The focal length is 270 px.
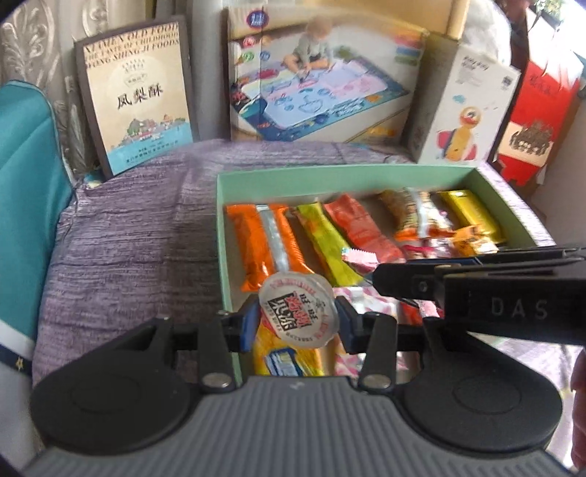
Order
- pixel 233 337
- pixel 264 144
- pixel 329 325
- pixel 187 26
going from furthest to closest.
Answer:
pixel 264 144 > pixel 187 26 > pixel 329 325 > pixel 233 337

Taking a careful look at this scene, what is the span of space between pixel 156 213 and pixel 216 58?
0.232 meters

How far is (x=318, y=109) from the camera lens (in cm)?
39.7

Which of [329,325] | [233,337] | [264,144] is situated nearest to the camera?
[233,337]

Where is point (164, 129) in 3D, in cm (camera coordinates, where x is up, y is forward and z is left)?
(15.8, 35.4, 19.5)

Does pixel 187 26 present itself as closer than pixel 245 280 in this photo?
No

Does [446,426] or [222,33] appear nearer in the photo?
[446,426]

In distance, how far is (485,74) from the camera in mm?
286

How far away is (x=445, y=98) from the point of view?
0.333 meters

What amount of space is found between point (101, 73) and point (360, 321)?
0.398m

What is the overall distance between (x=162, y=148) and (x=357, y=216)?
30.2 cm

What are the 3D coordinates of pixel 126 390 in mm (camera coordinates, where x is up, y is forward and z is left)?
(-37, 48, 40)

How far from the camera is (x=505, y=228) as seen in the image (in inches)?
11.83

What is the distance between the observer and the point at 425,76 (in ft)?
1.166

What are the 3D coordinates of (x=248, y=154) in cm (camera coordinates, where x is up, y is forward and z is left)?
(12.0, 39.0, 6.9)

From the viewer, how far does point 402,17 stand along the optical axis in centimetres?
32.1

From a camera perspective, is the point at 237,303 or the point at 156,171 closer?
the point at 237,303

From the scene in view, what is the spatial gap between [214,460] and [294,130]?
440 millimetres

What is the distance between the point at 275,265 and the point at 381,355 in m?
0.174

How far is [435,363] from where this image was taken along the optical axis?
0.203 feet

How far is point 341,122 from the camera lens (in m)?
0.422

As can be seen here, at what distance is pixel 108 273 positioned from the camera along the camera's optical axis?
0.789 ft

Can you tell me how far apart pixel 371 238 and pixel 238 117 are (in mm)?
268
